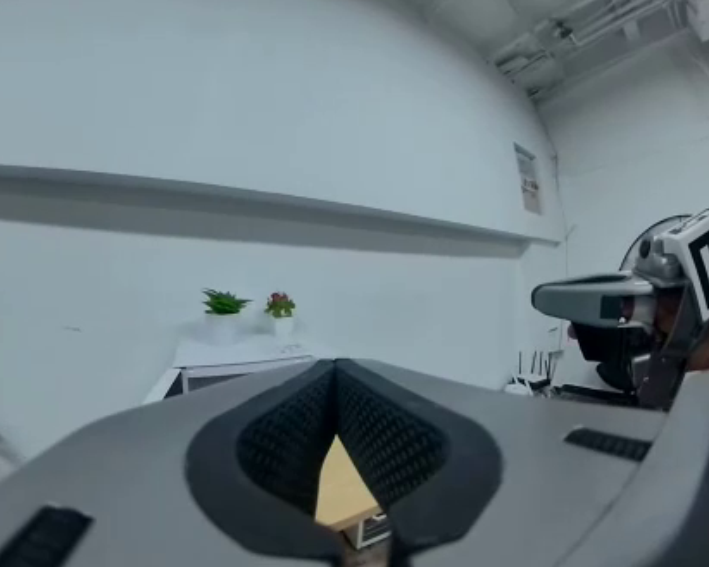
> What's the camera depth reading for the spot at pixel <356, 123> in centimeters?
96.2 centimetres.
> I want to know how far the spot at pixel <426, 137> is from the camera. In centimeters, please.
119.5 centimetres.
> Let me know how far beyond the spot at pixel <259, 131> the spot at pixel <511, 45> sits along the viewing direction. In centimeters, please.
79.6 centimetres.
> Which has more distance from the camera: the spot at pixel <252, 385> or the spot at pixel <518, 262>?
The spot at pixel <518, 262>.
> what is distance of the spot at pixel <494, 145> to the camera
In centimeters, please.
158.6 centimetres.
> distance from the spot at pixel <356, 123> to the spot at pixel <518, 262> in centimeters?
177.6 centimetres.
